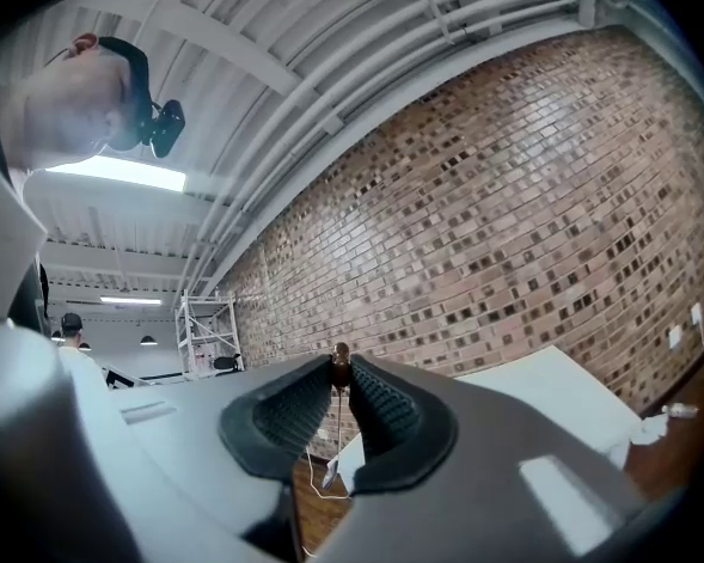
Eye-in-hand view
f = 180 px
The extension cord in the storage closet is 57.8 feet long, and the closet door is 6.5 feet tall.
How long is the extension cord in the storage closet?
The extension cord in the storage closet is 57.8 feet long.

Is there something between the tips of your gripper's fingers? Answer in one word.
Yes

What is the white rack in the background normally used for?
It is normally used for storing things on shelves.

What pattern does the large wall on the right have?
Bricks in mixed light and dark tones

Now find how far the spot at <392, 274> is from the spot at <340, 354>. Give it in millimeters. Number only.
915

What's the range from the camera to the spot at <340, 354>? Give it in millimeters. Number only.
109

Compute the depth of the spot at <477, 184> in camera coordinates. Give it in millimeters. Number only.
735

